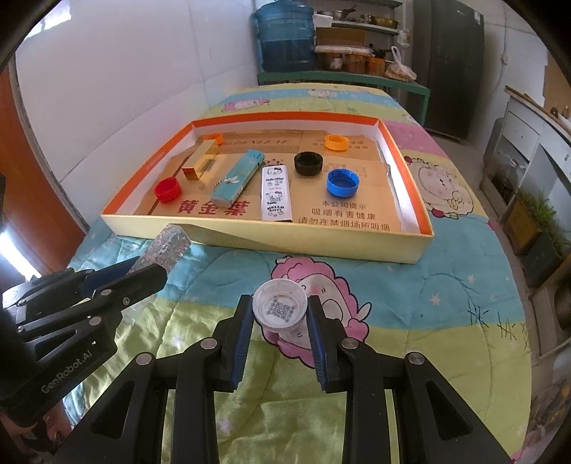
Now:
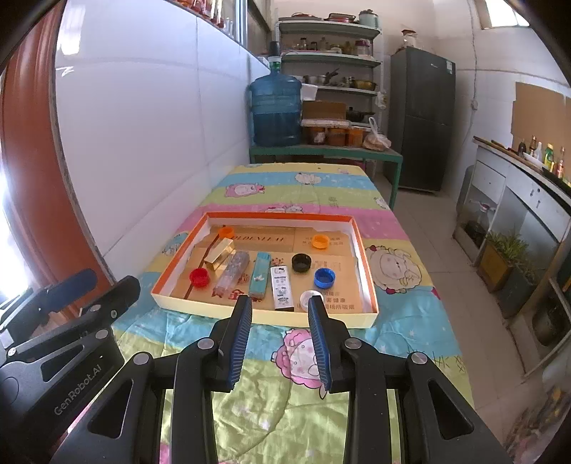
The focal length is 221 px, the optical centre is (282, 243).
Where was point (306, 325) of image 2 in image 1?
[310, 252]
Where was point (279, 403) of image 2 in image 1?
[252, 391]
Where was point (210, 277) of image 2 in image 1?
[181, 188]
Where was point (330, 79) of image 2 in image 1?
[347, 15]
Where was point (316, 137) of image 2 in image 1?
[332, 63]
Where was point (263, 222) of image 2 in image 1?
[261, 125]
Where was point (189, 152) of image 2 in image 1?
[178, 67]
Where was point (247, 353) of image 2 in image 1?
[211, 295]
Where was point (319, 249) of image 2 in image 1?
[335, 151]
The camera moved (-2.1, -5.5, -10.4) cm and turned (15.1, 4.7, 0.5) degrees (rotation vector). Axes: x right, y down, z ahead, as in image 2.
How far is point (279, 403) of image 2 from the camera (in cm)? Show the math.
Match in image 1: (252, 391)
Lens distortion: too large to triangulate
Estimated depth ~ 18.3 cm
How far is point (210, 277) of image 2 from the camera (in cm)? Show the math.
Match in image 1: (181, 188)
Lens distortion: too large to triangulate
Estimated depth ~ 33.2 cm
